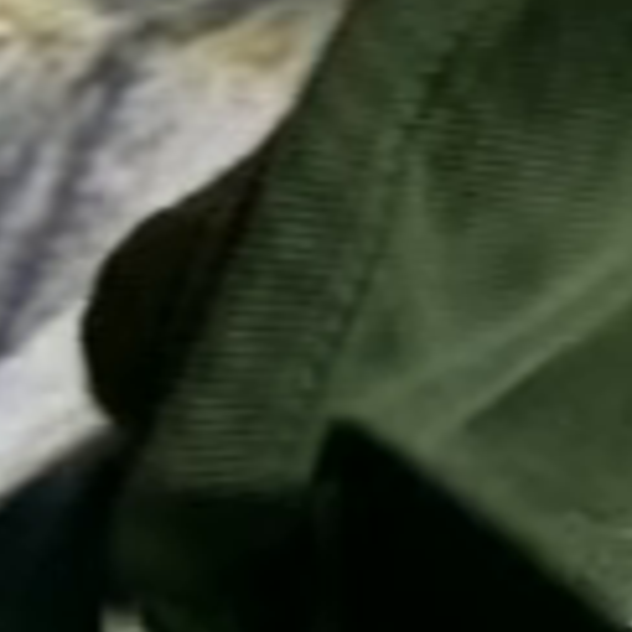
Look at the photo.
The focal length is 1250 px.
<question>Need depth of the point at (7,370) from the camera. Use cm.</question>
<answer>18 centimeters</answer>
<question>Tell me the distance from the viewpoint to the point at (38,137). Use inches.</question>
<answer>6 inches</answer>
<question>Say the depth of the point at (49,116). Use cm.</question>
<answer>16 centimeters</answer>
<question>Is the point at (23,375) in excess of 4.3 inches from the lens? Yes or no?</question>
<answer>Yes</answer>
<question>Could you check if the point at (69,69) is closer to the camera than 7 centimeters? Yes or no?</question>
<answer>No</answer>
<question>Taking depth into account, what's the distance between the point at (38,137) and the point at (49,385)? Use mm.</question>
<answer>41 millimeters</answer>
